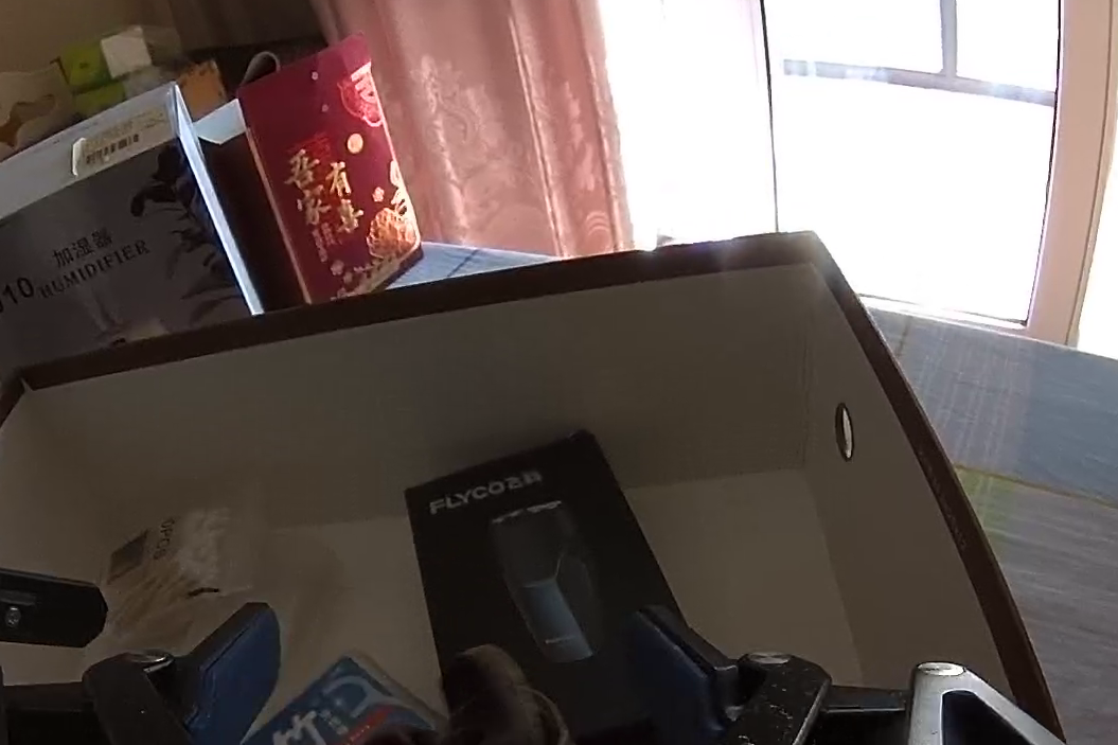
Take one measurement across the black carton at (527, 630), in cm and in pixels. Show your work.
Real span ~ 7.7 cm
Edges: (440, 660), (666, 584)
Apparent span = sqrt((666 - 440)**2 + (660 - 584)**2) = 238 px
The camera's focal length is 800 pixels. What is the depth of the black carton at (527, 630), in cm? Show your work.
Depth = focal length * real span / apparent span = 800 * 7.7 / 238 = 25.9 cm
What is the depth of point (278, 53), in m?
1.307
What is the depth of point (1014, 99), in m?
1.029
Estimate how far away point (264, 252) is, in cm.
46.0
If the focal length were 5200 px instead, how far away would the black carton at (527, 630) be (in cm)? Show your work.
Depth = focal length * real span / apparent span = 5200 * 7.7 / 238 = 168.2 cm
